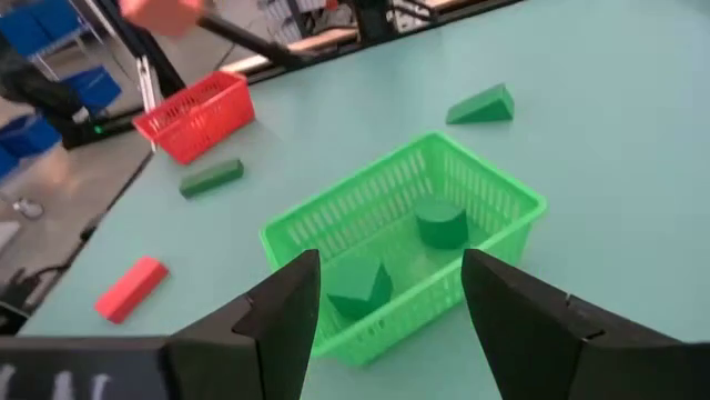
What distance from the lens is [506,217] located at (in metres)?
0.220

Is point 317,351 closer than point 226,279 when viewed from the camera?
Yes

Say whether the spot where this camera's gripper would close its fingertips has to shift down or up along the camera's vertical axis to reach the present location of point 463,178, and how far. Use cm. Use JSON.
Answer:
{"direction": "up", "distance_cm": 3.5}

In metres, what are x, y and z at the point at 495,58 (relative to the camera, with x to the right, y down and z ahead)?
(0.163, -0.168, 0.418)

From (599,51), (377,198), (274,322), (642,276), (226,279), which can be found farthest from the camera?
(599,51)

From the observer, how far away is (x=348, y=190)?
25.8cm

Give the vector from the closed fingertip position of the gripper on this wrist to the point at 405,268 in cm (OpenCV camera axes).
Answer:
(2.4, 2.8, 14.3)

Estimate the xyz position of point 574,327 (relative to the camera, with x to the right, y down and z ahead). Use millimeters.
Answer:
(37, 21, 60)

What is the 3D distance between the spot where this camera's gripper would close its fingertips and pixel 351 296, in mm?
113

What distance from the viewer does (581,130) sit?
298 millimetres

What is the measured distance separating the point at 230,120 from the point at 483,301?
0.467 metres

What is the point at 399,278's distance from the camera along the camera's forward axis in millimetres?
248

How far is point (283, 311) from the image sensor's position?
0.069 m

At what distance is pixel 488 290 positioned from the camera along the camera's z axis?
3.44 inches

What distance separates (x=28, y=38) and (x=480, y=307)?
377.5 cm

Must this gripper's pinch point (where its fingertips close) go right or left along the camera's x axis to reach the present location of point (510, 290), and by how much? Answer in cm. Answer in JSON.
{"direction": "right", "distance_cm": 2.3}

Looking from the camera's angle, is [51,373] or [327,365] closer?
[51,373]

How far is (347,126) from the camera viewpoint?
41.8cm

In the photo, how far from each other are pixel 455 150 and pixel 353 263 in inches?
4.07

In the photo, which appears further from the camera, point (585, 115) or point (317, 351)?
point (585, 115)

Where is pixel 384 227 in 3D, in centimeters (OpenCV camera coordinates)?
(2.2, 2.0, 28.1)

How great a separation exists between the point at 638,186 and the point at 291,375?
0.897 feet

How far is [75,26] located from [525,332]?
12.543 feet

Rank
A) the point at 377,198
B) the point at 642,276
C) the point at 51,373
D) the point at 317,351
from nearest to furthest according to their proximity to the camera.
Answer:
the point at 51,373 < the point at 317,351 < the point at 642,276 < the point at 377,198

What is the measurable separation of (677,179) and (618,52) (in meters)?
0.180

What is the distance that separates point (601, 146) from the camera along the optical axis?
28.0 centimetres

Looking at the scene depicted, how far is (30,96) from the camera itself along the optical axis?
0.601 meters
